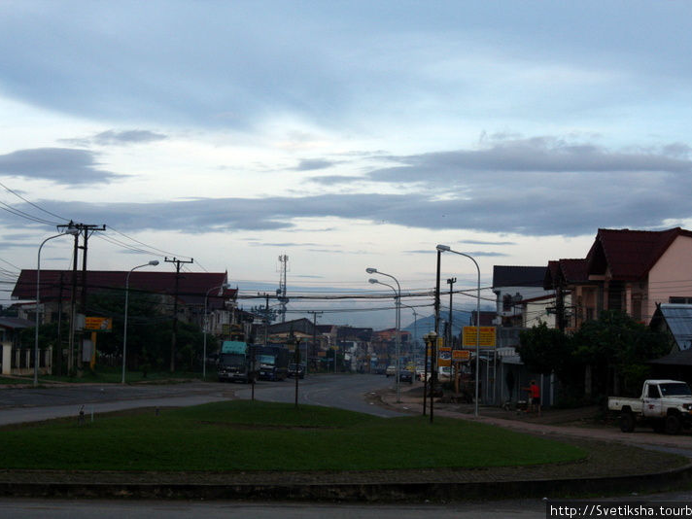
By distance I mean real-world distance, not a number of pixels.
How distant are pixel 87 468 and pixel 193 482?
221cm

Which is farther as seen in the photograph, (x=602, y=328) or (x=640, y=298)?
(x=640, y=298)

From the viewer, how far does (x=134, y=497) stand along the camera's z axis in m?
14.6

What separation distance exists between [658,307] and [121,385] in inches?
1561

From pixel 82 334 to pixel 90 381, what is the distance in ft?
14.6

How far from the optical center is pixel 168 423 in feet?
86.2

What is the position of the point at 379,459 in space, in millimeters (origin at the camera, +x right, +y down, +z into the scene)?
(693, 4129, 18373)

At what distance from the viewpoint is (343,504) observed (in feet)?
48.9

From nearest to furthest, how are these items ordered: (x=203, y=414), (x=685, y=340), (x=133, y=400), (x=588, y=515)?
(x=588, y=515)
(x=203, y=414)
(x=685, y=340)
(x=133, y=400)

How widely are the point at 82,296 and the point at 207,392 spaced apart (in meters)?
13.0

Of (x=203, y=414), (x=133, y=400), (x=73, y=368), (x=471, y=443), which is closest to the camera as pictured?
(x=471, y=443)

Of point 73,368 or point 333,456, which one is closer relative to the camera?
point 333,456

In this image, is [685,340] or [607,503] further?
[685,340]

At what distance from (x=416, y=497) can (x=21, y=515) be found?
653 centimetres

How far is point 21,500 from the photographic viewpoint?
14.2 m

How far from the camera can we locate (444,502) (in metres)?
15.4

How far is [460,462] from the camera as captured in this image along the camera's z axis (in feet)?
60.3

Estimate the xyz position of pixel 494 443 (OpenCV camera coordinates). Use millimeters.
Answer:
(3684, 4578, 22082)

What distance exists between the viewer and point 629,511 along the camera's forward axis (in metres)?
14.2

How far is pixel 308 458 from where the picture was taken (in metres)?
18.0

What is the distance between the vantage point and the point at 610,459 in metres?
21.4

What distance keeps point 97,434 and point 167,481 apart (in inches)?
182

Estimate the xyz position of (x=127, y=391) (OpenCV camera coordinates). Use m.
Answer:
(-14.30, 8.63, 58.30)
